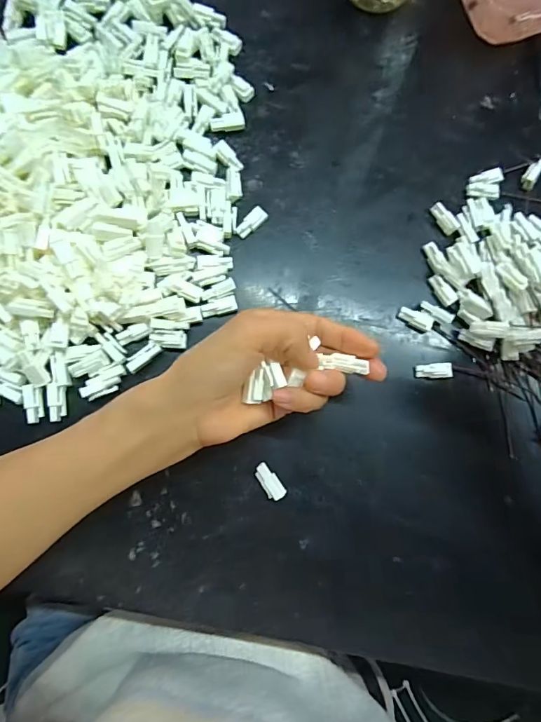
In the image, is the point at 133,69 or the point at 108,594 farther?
the point at 133,69

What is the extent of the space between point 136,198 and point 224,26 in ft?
0.540

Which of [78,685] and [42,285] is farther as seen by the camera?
[78,685]

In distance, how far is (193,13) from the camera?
32.6cm

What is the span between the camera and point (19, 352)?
269 mm

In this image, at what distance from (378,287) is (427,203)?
8.3cm

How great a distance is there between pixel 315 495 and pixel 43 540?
0.557 feet

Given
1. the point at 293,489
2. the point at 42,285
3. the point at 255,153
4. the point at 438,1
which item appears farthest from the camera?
the point at 438,1

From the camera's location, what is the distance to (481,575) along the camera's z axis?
302mm

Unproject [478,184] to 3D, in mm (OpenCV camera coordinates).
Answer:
(165, -140, 337)

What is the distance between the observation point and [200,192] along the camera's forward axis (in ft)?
1.011

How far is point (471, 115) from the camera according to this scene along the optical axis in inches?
13.94

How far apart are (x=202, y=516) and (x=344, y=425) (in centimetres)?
11.6

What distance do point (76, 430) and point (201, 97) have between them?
258 mm

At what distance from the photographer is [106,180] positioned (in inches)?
11.41

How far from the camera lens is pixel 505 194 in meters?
0.347

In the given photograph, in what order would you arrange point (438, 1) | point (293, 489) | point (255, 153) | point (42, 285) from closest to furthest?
point (42, 285) < point (293, 489) < point (255, 153) < point (438, 1)

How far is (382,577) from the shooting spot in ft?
0.945

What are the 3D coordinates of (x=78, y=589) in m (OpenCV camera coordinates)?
(-0.121, 0.144, 0.268)

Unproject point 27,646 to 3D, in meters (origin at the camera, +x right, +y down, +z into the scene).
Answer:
(-0.224, 0.263, 0.391)

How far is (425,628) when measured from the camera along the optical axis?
286 mm

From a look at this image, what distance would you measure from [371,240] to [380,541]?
0.218 metres
